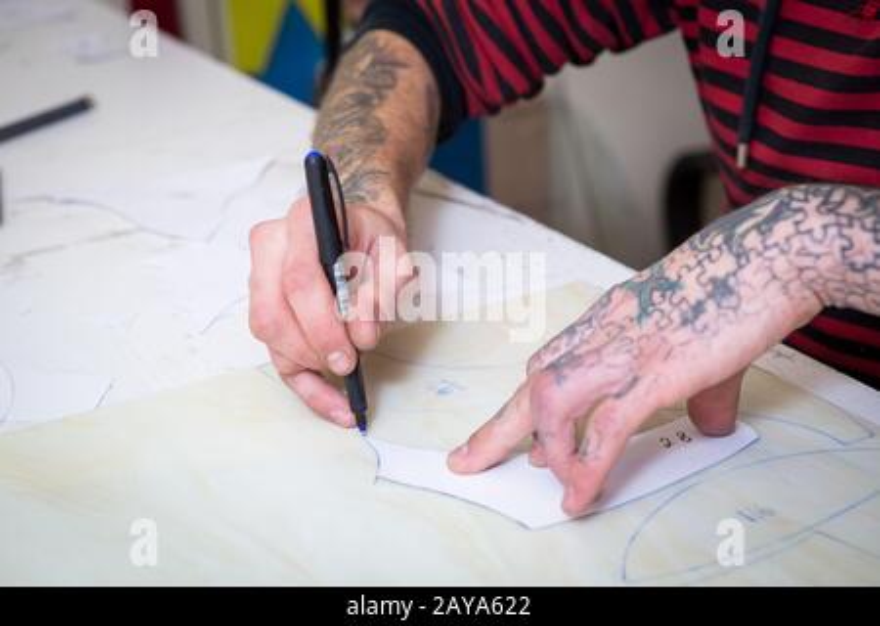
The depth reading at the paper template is 0.70 meters.
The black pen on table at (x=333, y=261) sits 0.74 meters from the camera.
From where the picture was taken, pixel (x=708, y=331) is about 0.68 meters away.
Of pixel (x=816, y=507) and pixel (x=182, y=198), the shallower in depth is pixel (x=816, y=507).
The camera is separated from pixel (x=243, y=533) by 0.67 meters.
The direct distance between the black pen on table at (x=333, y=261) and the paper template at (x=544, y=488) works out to 0.15 meters.
